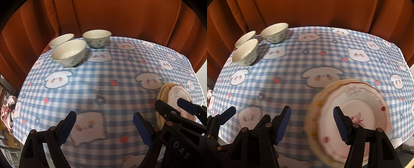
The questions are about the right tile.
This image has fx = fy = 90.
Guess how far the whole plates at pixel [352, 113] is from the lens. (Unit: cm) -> approx. 17.1 cm
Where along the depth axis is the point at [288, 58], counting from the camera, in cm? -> approx. 29.4 cm
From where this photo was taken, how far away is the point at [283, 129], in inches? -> approx. 3.1 in
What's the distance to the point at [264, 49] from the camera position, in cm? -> approx. 33.4 cm
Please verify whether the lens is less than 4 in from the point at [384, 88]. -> no
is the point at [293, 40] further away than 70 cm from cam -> no
